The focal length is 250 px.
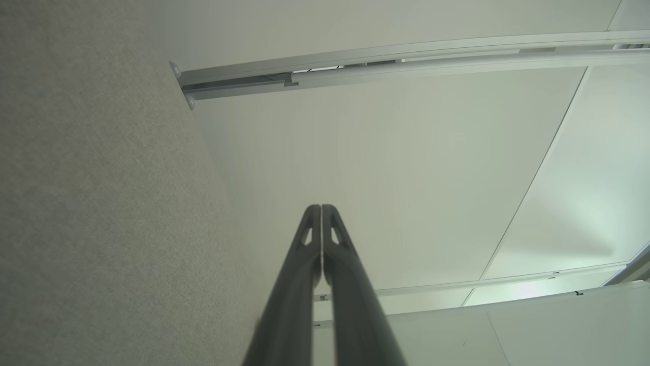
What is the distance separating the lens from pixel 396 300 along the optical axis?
4.024ft

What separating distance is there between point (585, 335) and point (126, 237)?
5.761 feet

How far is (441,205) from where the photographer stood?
0.874 metres

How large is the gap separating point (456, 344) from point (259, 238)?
105.8 cm

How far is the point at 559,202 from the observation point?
35.12 inches

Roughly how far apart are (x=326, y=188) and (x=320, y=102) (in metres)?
0.278

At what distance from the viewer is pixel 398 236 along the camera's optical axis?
3.170 feet

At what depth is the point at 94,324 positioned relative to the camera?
0.512ft

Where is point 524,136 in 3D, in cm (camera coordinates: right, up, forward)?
(59.4, 17.2, 72.7)

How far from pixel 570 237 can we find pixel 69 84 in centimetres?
152.8

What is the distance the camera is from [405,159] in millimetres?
758

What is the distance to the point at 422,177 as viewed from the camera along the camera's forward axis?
0.801 meters

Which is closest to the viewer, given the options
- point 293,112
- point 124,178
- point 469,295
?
point 124,178

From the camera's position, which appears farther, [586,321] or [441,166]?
[586,321]

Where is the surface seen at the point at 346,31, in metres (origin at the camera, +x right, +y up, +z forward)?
(0.044, 0.354, 0.534)

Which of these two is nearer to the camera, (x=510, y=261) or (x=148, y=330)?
(x=148, y=330)

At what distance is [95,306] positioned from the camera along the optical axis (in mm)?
159

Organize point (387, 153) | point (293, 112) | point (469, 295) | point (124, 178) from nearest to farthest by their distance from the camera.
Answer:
point (124, 178), point (293, 112), point (387, 153), point (469, 295)

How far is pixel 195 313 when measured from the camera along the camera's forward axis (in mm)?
278

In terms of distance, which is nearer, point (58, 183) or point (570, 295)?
point (58, 183)

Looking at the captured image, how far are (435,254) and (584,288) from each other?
1045 millimetres

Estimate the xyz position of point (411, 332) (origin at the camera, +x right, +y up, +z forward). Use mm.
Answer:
(426, -691, 1235)

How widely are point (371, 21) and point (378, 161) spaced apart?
36.2 centimetres
